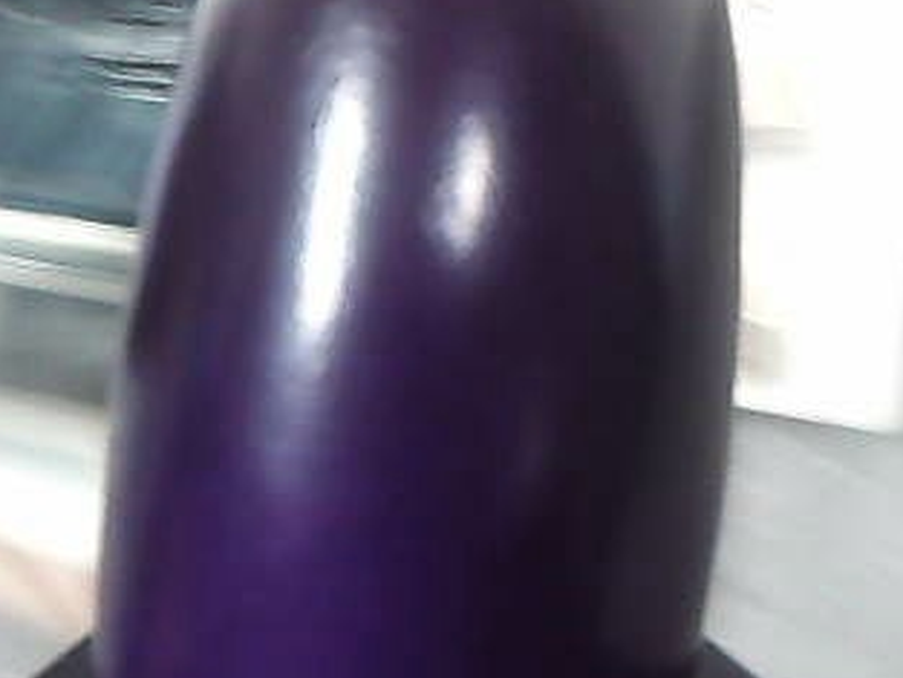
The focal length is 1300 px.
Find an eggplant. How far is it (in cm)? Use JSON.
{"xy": [431, 359], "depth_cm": 7.3}
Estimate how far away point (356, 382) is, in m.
0.07
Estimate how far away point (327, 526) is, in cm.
7.4
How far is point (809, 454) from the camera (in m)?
0.38
